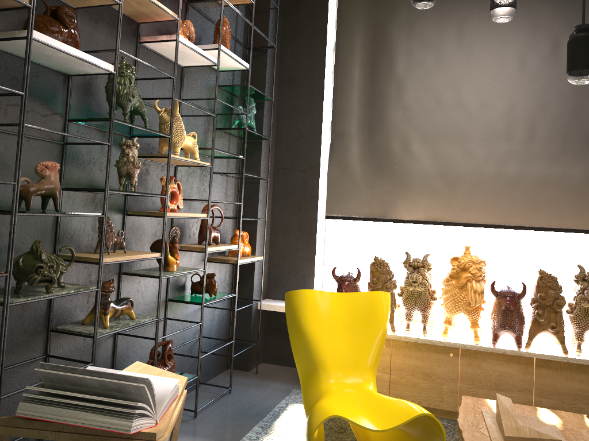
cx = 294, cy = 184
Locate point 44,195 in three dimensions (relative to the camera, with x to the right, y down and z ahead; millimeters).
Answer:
(-1056, 50, 2150)

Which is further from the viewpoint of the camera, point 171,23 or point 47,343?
point 171,23

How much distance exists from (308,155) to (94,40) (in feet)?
7.37

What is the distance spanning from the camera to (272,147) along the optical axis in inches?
180

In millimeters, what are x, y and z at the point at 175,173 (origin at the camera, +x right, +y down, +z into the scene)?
(-792, -67, 3390)

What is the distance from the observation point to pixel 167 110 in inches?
118

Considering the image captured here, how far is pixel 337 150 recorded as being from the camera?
442cm

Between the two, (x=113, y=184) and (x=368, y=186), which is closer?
(x=113, y=184)

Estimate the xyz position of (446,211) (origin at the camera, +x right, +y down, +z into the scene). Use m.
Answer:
(1.22, 0.22, 4.09)

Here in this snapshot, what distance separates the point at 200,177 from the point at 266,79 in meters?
1.16

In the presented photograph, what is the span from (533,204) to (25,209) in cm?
343

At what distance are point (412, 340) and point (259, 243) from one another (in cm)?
151

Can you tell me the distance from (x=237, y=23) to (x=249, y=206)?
60.1 inches

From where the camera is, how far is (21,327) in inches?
89.1

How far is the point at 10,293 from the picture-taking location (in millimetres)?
1877

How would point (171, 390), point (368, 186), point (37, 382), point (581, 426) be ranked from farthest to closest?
point (368, 186)
point (581, 426)
point (171, 390)
point (37, 382)

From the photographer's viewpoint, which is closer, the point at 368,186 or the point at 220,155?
the point at 220,155

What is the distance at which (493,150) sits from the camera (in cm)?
401

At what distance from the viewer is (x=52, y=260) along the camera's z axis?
2.09 meters

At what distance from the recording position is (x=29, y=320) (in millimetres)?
2302

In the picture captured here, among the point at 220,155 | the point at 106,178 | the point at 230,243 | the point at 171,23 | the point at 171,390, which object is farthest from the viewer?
the point at 230,243

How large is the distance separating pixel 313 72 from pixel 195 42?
1.29 metres

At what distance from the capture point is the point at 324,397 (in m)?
2.65
